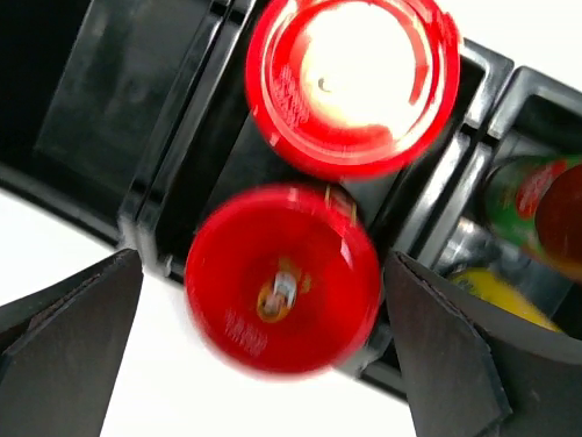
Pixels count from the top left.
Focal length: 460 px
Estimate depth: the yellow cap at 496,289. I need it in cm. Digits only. 23.1
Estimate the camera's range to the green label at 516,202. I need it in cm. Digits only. 21.0
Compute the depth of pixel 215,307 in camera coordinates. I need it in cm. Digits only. 15.2
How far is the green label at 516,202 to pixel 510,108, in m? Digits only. 0.045
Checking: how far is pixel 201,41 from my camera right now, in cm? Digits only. 20.1
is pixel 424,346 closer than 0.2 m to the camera yes
